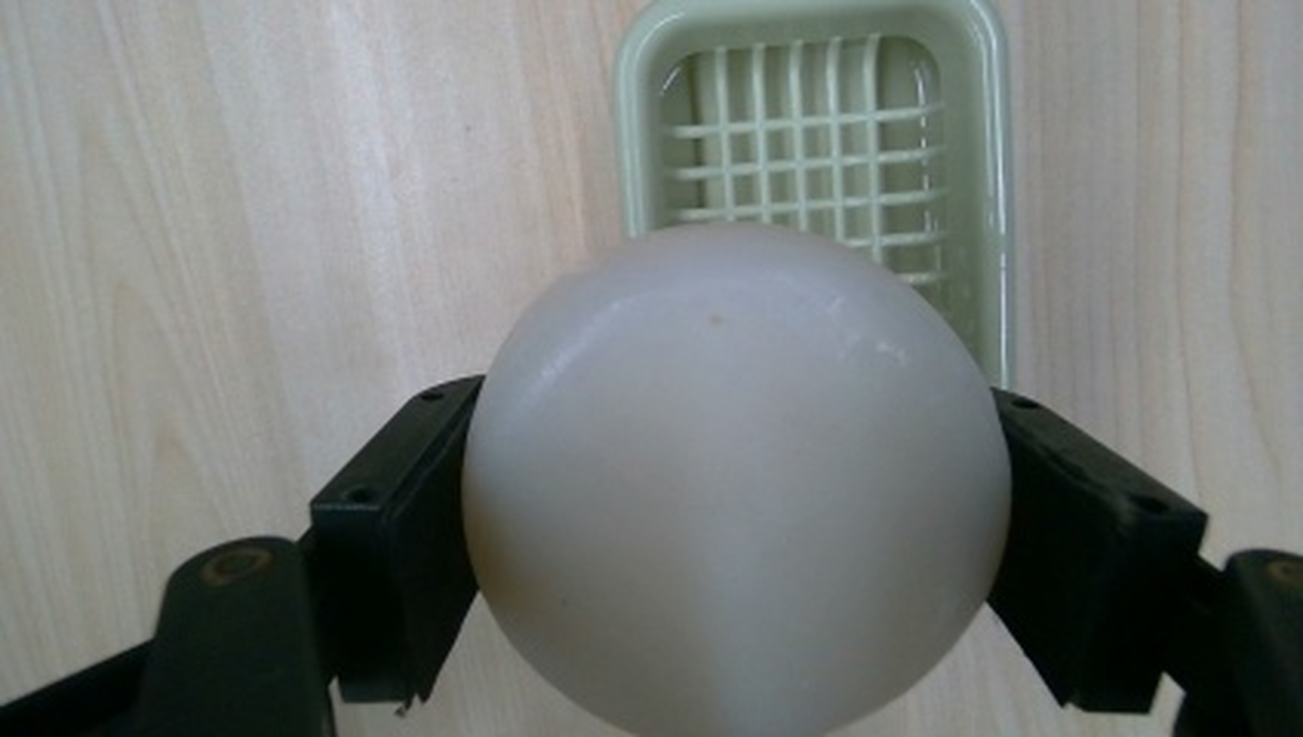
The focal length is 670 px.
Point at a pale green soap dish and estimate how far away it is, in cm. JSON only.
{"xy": [812, 112], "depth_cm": 15.5}
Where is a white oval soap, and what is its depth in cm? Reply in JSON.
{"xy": [736, 499], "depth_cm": 7.1}
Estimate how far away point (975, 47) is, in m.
0.135
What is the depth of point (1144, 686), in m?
0.069
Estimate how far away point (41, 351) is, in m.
0.182
